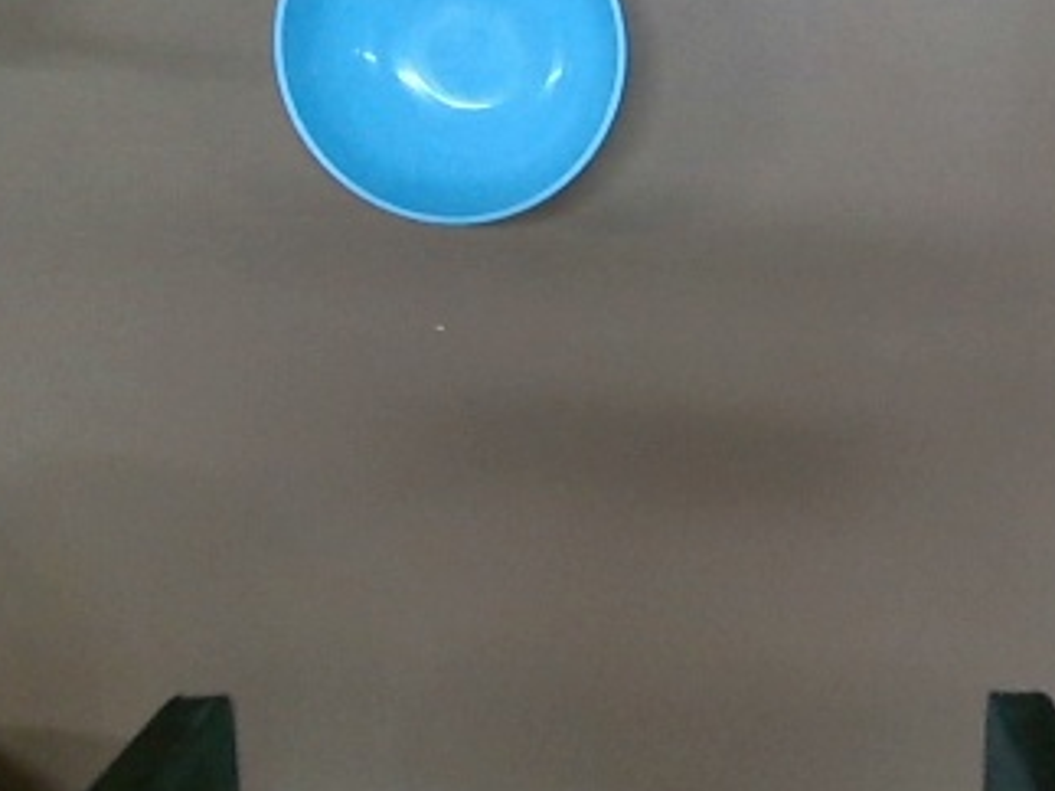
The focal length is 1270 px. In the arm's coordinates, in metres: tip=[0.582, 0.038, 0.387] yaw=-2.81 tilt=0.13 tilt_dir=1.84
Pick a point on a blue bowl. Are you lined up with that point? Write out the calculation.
Blue bowl: at (449, 31)
Going straight down, the gripper lands at: (679, 188)
Gap right in the picture: about -0.093 m
Gap up in the picture: about 0.069 m
Picture right, in the arm's axes = (cos(yaw), sin(yaw)) = (cos(-2.81), sin(-2.81)) = (-0.946, -0.326)
Picture up, in the arm's axes = (-sin(yaw), cos(yaw)) = (0.326, -0.946)
Move = gap right * picture right + gap up * picture up = -0.093 * (-0.946, -0.326) + 0.069 * (0.326, -0.946) = (0.110, -0.035) m
Target = tip + move = (0.582, 0.038) + (0.110, -0.035) = (0.692, 0.003) m
Length of the move = sqrt(0.110^2 + (-0.035)^2) = 0.115 m
Lined up (within 0.02 m)? 0.115 >= 0.02, so no
